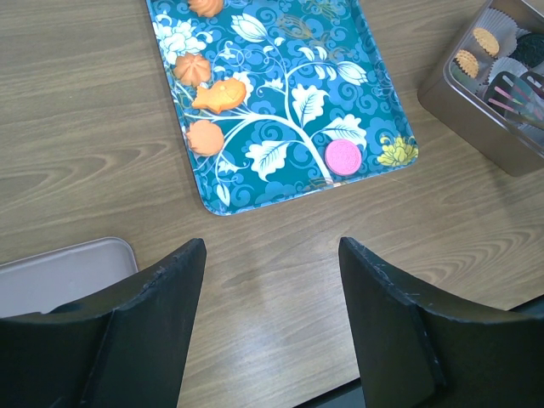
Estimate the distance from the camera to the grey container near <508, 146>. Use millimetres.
401 millimeters
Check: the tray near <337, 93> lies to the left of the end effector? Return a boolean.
False
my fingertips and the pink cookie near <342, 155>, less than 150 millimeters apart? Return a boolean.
False
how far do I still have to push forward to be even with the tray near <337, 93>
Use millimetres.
286 millimeters
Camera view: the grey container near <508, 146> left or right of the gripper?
Right
